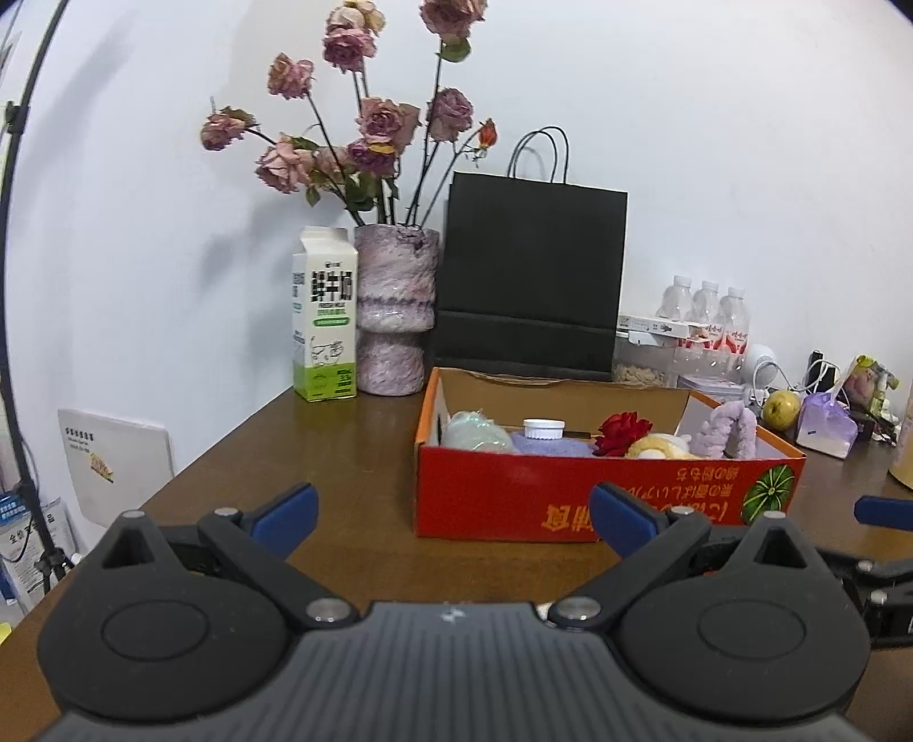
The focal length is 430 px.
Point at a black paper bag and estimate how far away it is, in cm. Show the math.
Location: (531, 286)
Endpoints: (438, 268), (621, 288)
Span in pixels = √((621 - 438)² + (288 - 268)²) = 184 px
Physical span ≈ 26.0 cm
Depth = focal length × physical span / span in pixels = 430 × 26.0 / 184 = 60.8 cm
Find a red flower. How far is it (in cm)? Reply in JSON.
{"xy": [623, 430], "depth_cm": 36.2}
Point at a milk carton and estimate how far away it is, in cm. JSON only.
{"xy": [326, 320], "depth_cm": 53.9}
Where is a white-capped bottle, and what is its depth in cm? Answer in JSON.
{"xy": [677, 302], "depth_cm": 66.2}
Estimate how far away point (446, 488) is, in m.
0.270
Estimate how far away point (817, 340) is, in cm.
68.5
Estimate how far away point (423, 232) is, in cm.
56.4
